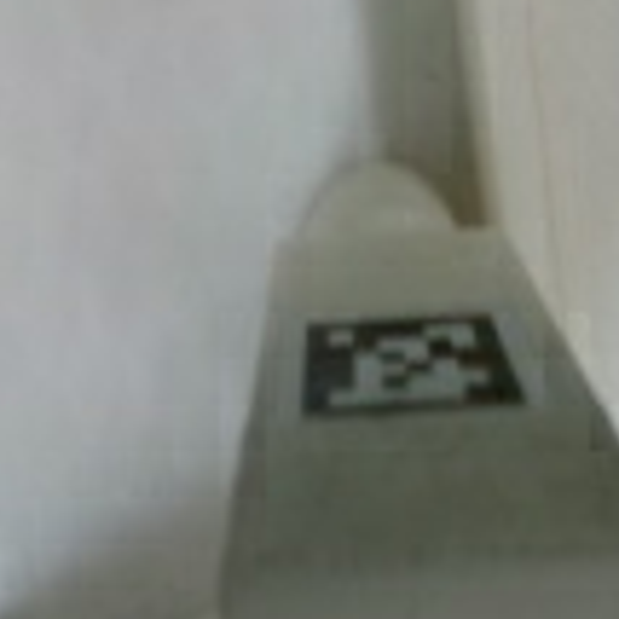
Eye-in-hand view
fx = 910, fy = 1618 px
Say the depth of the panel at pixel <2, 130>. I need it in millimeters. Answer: 148 millimeters.
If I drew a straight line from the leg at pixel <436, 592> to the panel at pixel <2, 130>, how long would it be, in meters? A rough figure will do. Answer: 0.11 meters.
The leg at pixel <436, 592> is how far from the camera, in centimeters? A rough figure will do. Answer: 6 centimeters.
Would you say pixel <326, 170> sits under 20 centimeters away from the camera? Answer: Yes.
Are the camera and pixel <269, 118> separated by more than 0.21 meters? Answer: No.
